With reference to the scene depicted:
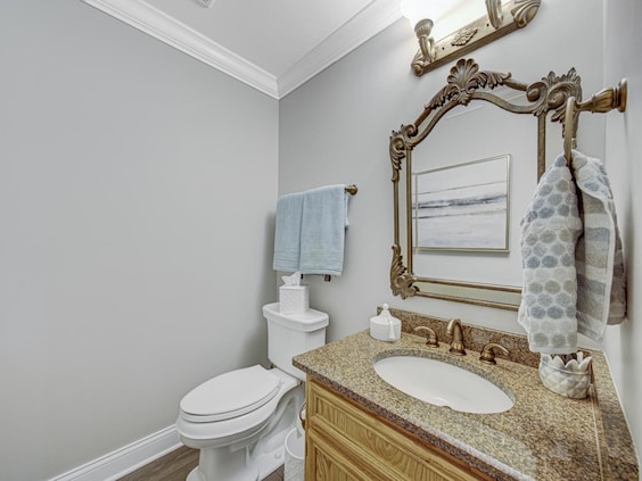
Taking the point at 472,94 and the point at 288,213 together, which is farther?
the point at 288,213

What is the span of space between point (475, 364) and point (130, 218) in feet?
5.59

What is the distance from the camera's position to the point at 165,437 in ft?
5.00

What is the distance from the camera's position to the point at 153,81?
1488 mm

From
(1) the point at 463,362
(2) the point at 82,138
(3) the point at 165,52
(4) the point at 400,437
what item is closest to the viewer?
(4) the point at 400,437

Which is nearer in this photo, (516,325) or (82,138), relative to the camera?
(516,325)

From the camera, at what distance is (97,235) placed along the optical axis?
4.37 feet

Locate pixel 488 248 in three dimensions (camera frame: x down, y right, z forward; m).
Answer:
(0.03, 0.64, 0.98)

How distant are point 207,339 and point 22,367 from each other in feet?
2.51

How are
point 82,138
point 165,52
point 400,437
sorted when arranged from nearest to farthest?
point 400,437 → point 82,138 → point 165,52

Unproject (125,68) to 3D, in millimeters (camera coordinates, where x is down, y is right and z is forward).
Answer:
(-887, -1003, 1405)

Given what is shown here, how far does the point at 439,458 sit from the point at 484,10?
1.50 metres

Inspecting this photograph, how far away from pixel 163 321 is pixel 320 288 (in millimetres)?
911

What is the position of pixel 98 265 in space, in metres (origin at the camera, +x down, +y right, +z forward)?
(0.12, -1.08, 1.34)

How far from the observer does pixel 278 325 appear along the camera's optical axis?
1596mm

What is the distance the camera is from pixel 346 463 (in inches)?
31.4

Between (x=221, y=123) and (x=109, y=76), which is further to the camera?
(x=221, y=123)

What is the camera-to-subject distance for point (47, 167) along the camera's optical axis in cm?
121

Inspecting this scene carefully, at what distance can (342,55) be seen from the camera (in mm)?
1539

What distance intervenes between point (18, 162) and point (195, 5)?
3.59ft

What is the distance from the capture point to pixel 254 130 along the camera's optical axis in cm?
190

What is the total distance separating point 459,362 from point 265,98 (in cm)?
201

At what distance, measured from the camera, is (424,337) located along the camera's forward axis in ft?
3.76
